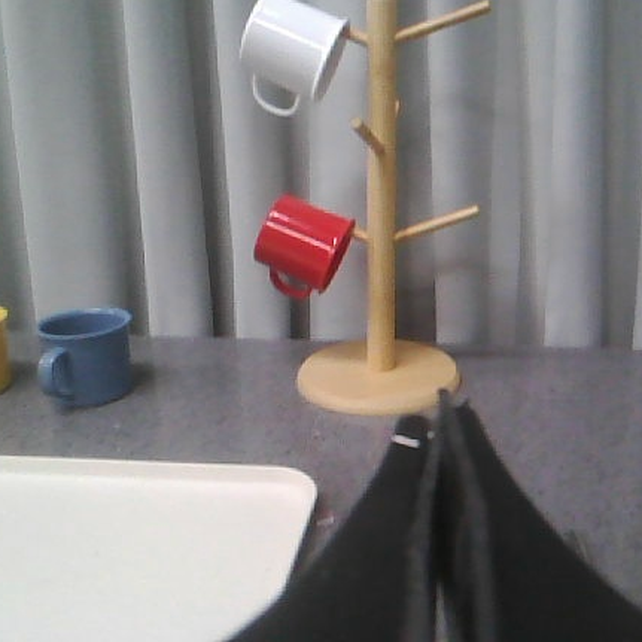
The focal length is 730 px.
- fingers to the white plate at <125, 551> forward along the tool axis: 255mm
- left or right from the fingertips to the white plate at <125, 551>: left
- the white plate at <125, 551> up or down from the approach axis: down
